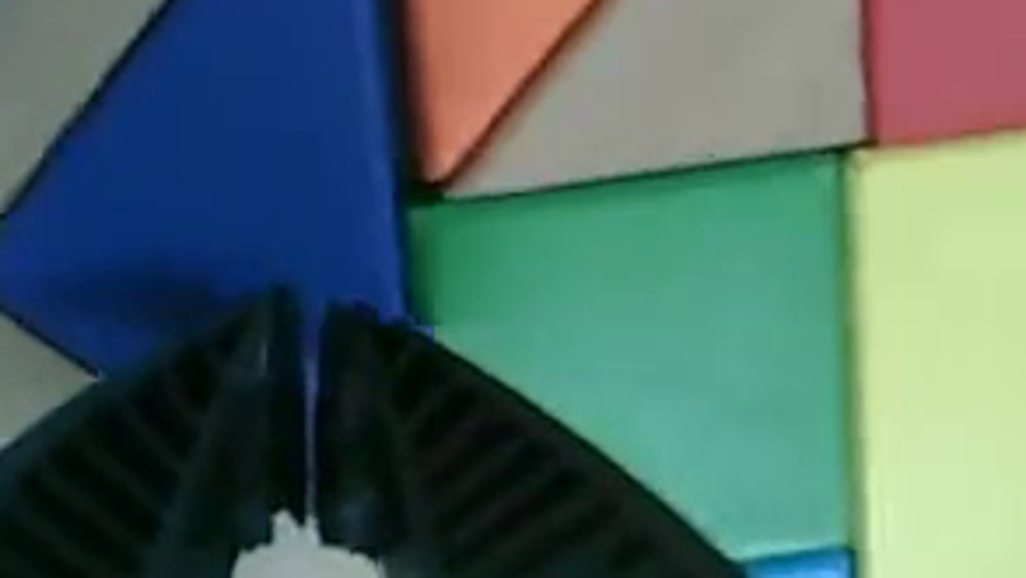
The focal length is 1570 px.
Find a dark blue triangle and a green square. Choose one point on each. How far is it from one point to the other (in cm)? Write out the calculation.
Dark blue triangle: at (243, 141), depth ~ 12.4 cm
Green square: at (625, 317), depth ~ 12.8 cm
Offset across the image ~ 3.4 cm
Depth offset = 12.8 - 12.4 = 0.4 cm
Total distance = sqrt(offset across the image**2 + depth offset**2) = sqrt(3.4**2 + 0.4**2) = 3.4 cm
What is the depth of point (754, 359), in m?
0.129
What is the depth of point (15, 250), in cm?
12.5
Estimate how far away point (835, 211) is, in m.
0.127
